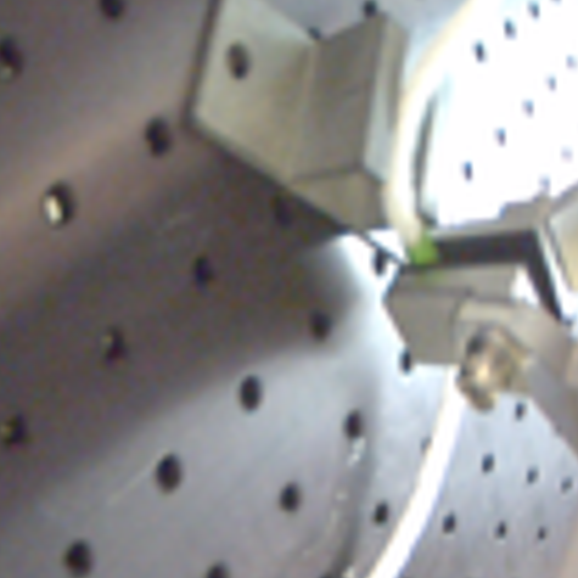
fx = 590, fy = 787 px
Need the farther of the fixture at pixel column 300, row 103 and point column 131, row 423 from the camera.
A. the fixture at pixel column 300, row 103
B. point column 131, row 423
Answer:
A. the fixture at pixel column 300, row 103
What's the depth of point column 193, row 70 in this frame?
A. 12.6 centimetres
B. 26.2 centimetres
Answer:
A. 12.6 centimetres
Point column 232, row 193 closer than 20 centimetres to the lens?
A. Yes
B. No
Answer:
A. Yes
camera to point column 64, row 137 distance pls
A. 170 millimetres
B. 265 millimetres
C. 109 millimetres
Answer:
C. 109 millimetres
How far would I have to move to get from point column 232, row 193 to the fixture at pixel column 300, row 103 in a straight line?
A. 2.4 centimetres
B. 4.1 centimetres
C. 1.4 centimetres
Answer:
A. 2.4 centimetres
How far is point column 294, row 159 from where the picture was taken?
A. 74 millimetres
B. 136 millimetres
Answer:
B. 136 millimetres
